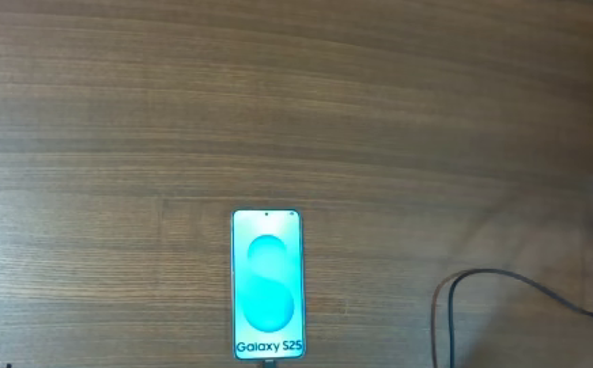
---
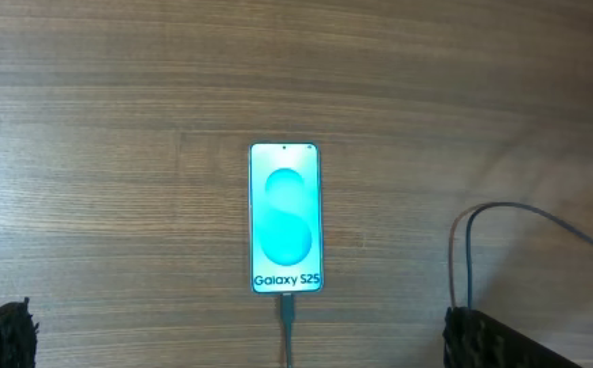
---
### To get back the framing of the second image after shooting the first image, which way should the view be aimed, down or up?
down

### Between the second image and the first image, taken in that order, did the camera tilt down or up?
up

